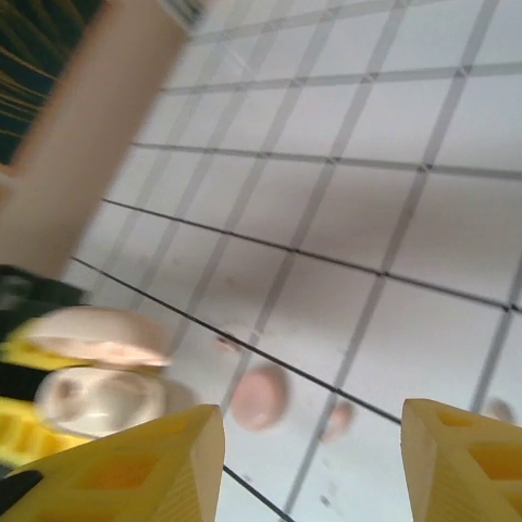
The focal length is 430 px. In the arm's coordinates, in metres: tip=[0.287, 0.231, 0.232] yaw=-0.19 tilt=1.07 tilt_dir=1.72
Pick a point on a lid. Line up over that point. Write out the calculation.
Lid: pixel (111, 336)
Going straight down, the gripper lands at: (501, 473)
Gap right in the picture ≈ -0.064 m
Gap up in the picture ≈ 0.030 m
Picture right, in the arm's axes = (cos(yaw), sin(yaw)) = (cos(-0.19), sin(-0.19)) = (0.982, -0.189)
Picture up, in the arm's axes = (-sin(yaw), cos(yaw)) = (0.189, 0.982)
Move = gap right × picture right + gap up × picture up = -0.064 × (0.982, -0.189) + 0.030 × (0.189, 0.982) = (-0.057, 0.042) m
New position = tip + move = (0.287, 0.231) + (-0.057, 0.042) = (0.230, 0.273) m
Length of the move = √((-0.057)² + 0.042²) = 0.071 m
Already lined up (within 0.02 m)? 0.071 ≥ 0.02, so no
